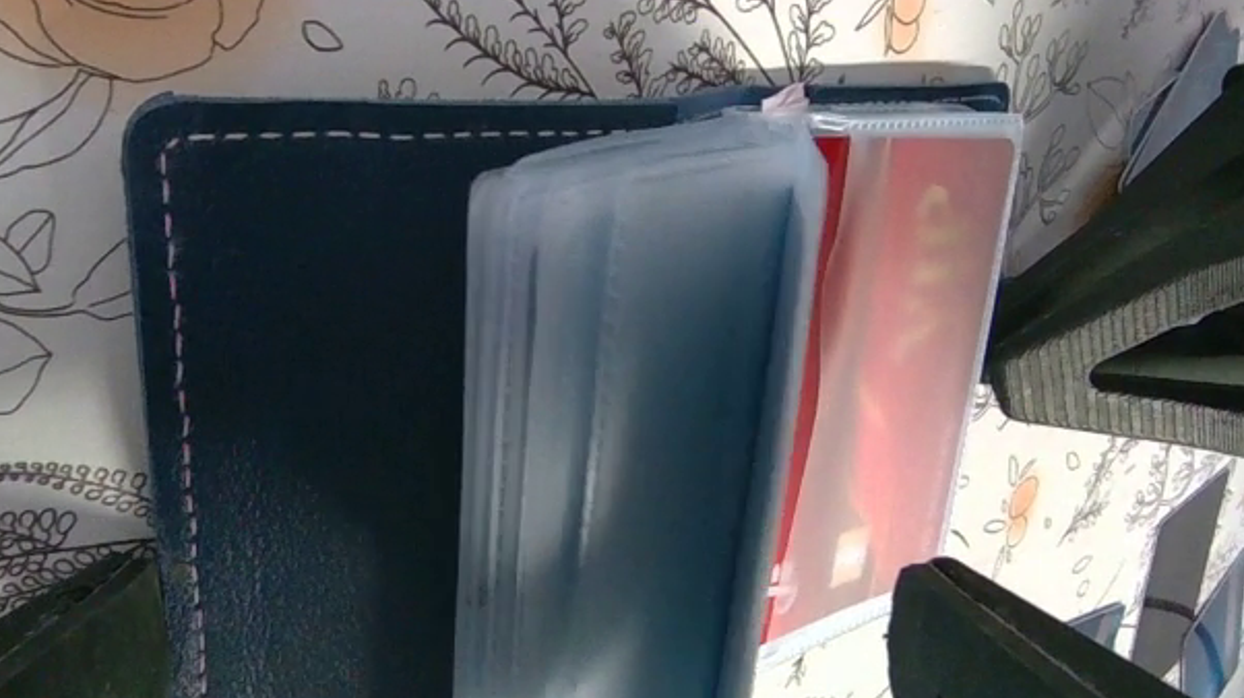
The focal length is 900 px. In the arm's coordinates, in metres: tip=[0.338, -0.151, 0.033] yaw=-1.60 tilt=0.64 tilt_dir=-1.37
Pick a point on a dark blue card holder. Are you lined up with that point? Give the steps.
Dark blue card holder: pixel (296, 195)
Spot straight below the gripper: (515, 592)
Error right in the picture ≈ -0.015 m
Error up in the picture ≈ 0.044 m
Picture right, in the arm's axes = (cos(yaw), sin(yaw)) = (cos(-1.60), sin(-1.60)) = (-0.029, -1.000)
Picture up, in the arm's axes = (-sin(yaw), cos(yaw)) = (1.000, -0.029)
Move = error right · picture right + error up · picture up = -0.015 · (-0.029, -1.000) + 0.044 · (1.000, -0.029) = (0.044, 0.014) m
New position = tip + move = (0.338, -0.151) + (0.044, 0.014) = (0.382, -0.137) m
Length of the move = √(0.044² + 0.014²) = 0.046 m
Lined up (within 0.02 m)? 0.046 ≥ 0.02, so no
